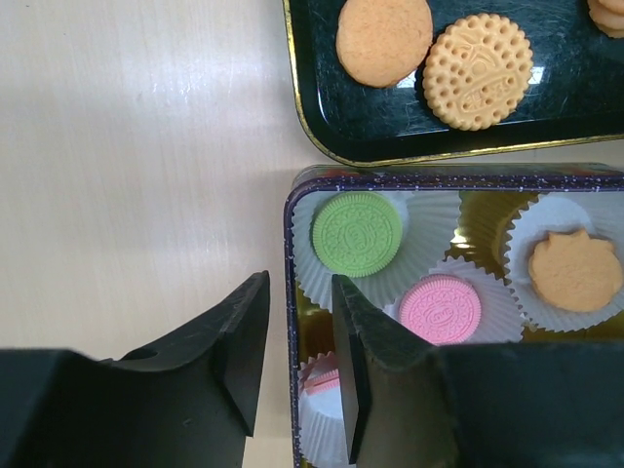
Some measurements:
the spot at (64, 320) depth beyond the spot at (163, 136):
31 millimeters
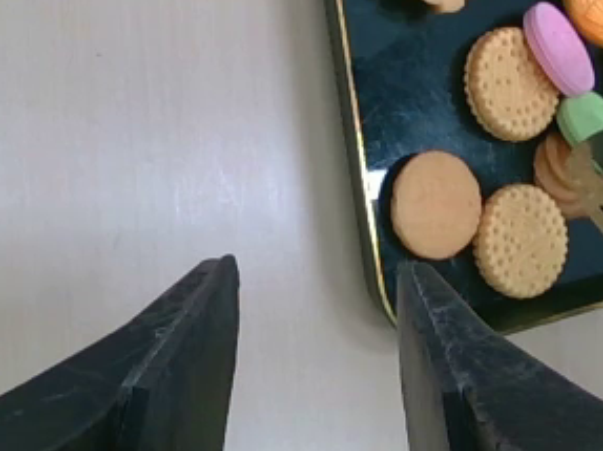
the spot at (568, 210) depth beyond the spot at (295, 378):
51 millimeters
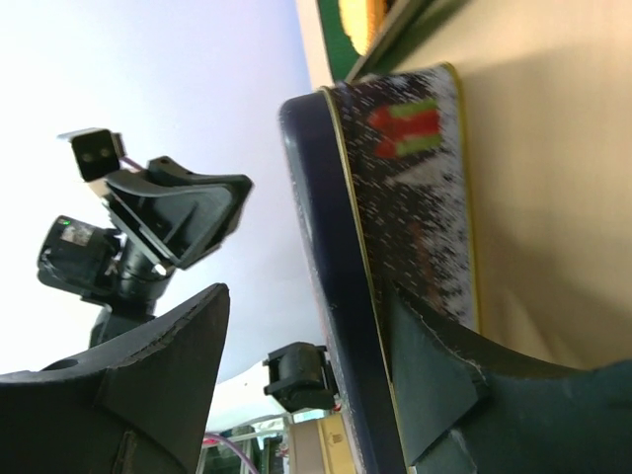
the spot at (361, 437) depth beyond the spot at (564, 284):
45 millimeters
